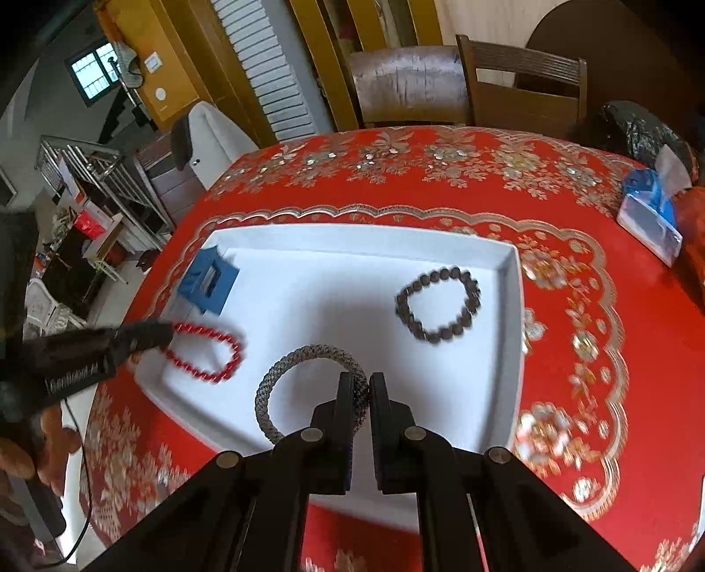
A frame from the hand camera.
(1) Looking at this photo, what's the depth of point (174,241)?
Solution: ~39.8cm
(2) Need the camera-distance difference: the blue clip near (206,286) minus point (574,298).
Solution: ~8.1cm
(3) How far is point (562,178) from where the picture was taken?
Solution: ~25.9cm
(4) Camera-to-point (556,150) range?
Solution: ~29.4cm
